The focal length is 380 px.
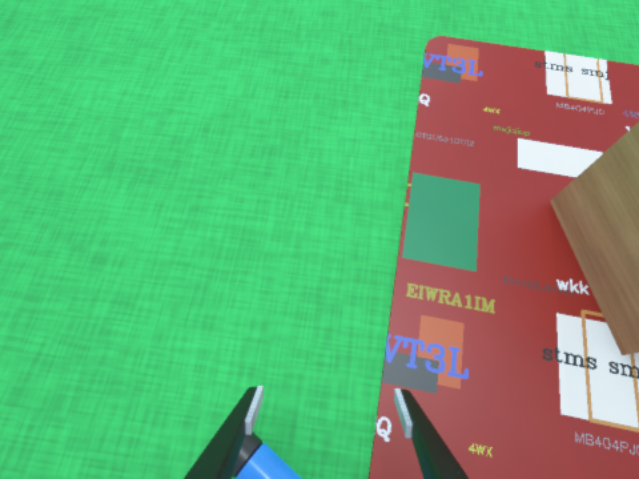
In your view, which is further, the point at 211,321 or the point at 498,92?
the point at 498,92

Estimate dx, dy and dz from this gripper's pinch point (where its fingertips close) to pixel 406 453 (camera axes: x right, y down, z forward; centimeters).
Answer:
(3.0, 3.0, 1.9)

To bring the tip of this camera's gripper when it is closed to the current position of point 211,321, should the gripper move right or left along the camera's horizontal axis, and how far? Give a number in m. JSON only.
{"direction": "left", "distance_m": 0.049}

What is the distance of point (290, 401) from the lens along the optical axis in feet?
0.500

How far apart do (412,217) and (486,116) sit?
7.7cm

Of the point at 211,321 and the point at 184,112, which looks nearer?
the point at 211,321

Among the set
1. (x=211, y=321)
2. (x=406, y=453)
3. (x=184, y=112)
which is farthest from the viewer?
(x=184, y=112)

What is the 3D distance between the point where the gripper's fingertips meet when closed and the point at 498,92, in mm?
187

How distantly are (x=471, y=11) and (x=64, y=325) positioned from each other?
28.6 cm

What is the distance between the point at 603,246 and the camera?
0.157 m

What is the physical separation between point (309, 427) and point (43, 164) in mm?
183

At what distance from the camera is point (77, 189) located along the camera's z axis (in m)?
0.191

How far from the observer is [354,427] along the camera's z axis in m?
0.149

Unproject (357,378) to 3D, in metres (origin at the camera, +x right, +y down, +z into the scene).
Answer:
(0.016, 0.056, 0.156)

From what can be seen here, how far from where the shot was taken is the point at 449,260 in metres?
0.174

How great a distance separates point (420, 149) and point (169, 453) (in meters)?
0.175

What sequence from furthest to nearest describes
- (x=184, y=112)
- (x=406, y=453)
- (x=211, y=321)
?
(x=184, y=112) > (x=211, y=321) > (x=406, y=453)

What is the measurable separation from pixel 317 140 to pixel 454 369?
5.05 inches

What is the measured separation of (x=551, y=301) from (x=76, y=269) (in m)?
0.211

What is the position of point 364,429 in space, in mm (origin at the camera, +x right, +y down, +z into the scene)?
(17, 73, 148)

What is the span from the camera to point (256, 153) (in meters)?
0.200

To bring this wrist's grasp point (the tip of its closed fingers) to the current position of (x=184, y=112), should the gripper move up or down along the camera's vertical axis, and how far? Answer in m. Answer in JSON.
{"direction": "up", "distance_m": 0.119}

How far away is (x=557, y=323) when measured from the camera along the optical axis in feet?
0.533

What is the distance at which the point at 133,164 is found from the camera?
0.646 feet

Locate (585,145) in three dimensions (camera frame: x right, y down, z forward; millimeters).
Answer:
(139, -49, 200)

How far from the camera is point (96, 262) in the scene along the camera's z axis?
0.175 m
